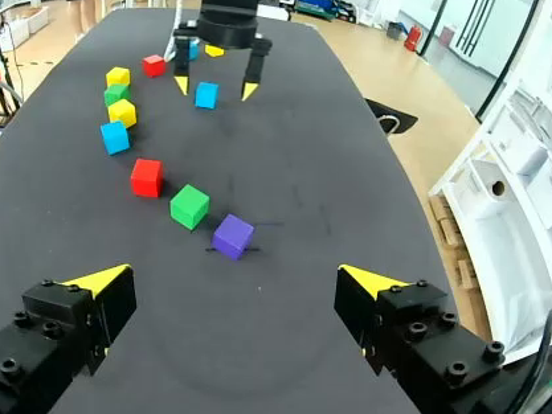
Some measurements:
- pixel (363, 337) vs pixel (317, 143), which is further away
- pixel (317, 143)
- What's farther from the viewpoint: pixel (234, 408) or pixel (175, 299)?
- pixel (175, 299)
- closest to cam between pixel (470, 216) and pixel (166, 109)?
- pixel (166, 109)
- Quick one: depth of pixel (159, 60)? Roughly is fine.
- 423mm
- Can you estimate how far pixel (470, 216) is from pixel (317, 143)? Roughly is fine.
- 1373mm
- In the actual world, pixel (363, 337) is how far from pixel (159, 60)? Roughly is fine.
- 515mm
